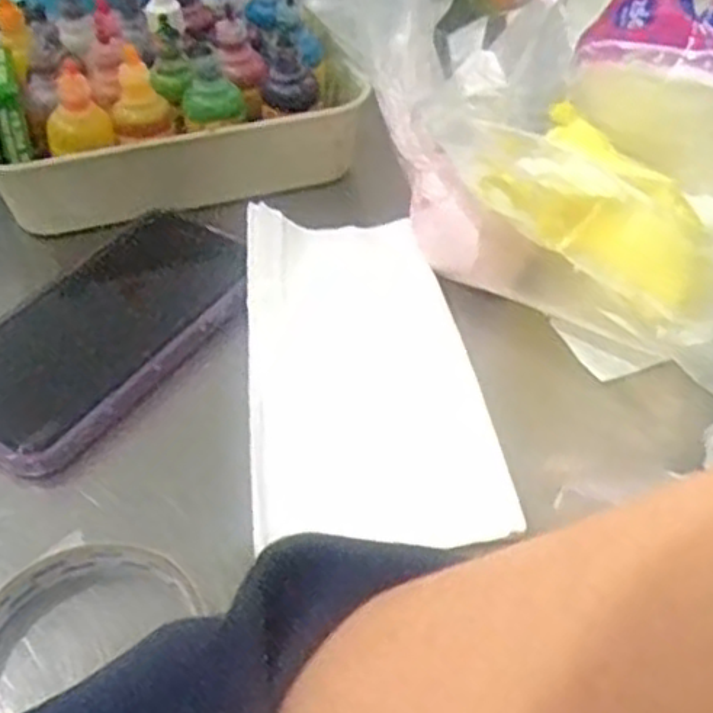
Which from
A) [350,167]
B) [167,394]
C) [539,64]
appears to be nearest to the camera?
[167,394]

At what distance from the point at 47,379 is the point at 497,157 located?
227 mm

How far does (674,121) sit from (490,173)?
0.121 m

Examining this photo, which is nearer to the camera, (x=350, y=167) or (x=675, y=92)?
(x=675, y=92)

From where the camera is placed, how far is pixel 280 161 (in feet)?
1.570

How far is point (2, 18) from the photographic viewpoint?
481 millimetres

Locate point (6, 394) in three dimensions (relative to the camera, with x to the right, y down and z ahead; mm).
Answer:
(-158, 17, 415)

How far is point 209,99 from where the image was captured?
17.90 inches

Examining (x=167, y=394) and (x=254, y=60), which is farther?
(x=254, y=60)

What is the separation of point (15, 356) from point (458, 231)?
20.6cm

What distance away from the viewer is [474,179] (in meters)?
0.353

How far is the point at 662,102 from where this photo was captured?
1.373ft

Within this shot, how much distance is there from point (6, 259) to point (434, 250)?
23.1cm

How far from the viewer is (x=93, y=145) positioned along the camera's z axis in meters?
0.458

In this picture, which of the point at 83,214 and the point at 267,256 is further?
the point at 83,214

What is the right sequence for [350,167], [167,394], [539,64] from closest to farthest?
[167,394] < [539,64] < [350,167]

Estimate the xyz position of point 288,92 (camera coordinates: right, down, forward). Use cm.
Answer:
(-3.4, -13.0, 45.9)

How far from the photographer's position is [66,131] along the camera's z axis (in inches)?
17.47

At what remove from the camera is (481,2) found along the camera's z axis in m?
0.606

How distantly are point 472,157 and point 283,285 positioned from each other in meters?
0.118

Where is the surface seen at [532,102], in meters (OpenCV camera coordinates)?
(0.082, -0.119, 0.439)

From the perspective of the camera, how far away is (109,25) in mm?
480

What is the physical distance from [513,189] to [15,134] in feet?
0.811
